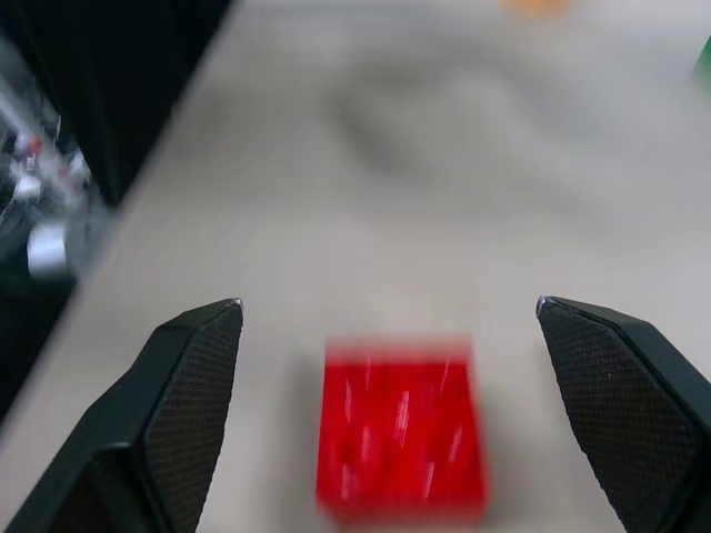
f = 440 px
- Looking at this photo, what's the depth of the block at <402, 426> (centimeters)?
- 9.3 centimeters
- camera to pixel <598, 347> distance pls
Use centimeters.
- 7.7 centimeters
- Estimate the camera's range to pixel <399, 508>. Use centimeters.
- 8.4 centimeters
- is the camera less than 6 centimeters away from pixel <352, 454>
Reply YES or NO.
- NO
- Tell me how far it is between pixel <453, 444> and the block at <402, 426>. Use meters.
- 0.011 meters
